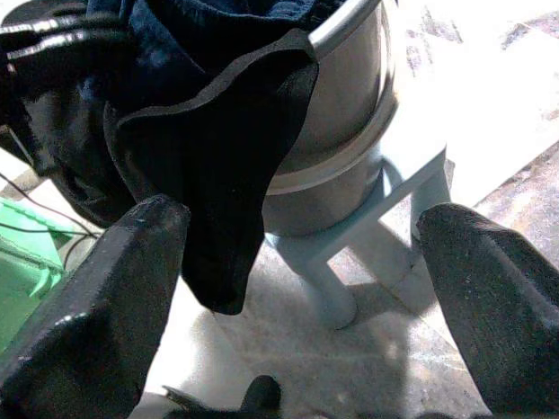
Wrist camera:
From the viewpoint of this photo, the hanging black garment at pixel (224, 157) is 24.3 cm away.
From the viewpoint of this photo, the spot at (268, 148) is 25.1 cm away.
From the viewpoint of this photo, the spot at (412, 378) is 61.2 cm away.
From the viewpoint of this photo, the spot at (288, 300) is 74.4 cm away.
